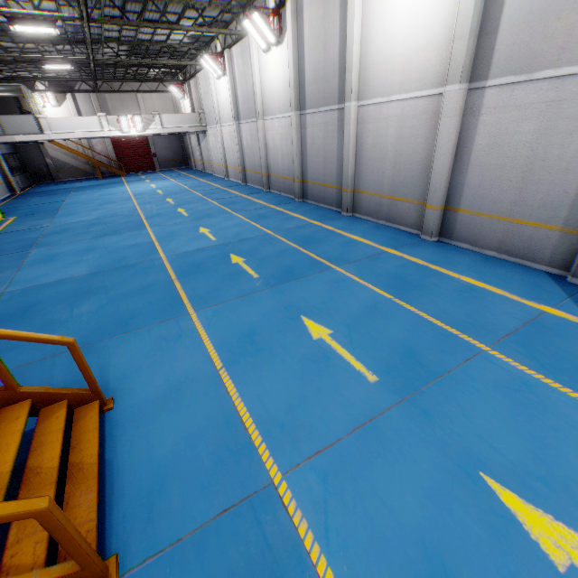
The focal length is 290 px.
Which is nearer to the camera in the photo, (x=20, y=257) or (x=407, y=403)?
(x=407, y=403)

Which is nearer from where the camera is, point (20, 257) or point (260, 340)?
point (260, 340)

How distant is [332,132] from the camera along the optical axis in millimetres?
12039

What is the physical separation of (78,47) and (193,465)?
83.9 ft

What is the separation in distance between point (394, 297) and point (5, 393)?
21.2 feet

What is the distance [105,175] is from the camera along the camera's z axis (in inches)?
1319

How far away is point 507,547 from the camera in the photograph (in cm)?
255

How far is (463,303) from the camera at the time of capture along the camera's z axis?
5.96 meters

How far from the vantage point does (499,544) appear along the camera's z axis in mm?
2574

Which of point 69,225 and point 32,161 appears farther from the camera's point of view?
point 32,161

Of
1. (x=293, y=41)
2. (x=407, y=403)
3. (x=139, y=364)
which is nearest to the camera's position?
(x=407, y=403)

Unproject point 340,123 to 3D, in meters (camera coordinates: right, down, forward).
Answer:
(2.04, -6.61, 11.53)

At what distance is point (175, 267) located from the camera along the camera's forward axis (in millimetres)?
8516

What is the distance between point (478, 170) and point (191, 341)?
8.29 metres

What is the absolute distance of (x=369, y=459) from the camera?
130 inches

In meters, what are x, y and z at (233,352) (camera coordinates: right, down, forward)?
(-0.97, 1.11, 5.05)

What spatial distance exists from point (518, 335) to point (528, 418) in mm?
1880

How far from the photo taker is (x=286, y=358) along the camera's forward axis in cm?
485

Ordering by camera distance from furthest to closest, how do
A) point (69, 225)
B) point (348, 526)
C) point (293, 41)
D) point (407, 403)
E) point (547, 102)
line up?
1. point (69, 225)
2. point (293, 41)
3. point (547, 102)
4. point (407, 403)
5. point (348, 526)

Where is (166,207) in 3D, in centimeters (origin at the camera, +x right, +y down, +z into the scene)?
(-685, -457, 1617)

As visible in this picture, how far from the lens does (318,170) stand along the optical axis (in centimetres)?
1361

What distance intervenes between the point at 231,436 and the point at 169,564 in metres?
1.26

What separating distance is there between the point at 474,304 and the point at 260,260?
5502mm
